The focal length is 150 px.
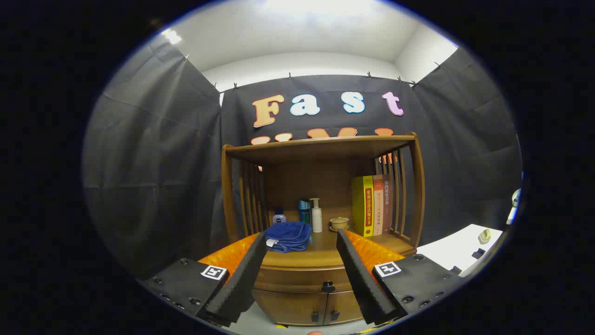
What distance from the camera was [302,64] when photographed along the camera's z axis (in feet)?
3.947

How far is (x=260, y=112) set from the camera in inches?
45.26

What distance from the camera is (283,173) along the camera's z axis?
28.93 inches

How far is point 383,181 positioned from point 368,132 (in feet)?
2.167

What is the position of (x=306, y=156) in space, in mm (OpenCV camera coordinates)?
(17, -57, 546)

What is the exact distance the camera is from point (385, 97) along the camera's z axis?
1050mm

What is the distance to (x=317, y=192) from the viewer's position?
709mm

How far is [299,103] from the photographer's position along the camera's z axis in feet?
3.661

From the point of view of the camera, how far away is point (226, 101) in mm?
1159

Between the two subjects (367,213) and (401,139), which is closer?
(401,139)

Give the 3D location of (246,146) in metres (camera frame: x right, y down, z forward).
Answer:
(-0.151, -0.072, 0.387)

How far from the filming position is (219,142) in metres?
1.058

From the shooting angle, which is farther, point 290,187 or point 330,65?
point 330,65

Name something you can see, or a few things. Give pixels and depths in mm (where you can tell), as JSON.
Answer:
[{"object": "small dark knob", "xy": [328, 287]}, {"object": "white pump bottle", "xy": [316, 215], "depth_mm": 652}, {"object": "white table", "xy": [465, 249]}, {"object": "small blue bottle", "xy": [279, 216], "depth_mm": 657}, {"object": "small yellow lidded cup", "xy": [339, 224], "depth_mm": 606}, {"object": "folded blue towel", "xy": [288, 236], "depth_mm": 487}]

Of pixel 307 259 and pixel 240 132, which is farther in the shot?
pixel 240 132

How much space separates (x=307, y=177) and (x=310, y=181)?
1.19 inches

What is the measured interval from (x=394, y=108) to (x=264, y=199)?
1.327 meters

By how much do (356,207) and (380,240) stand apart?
8.13 inches
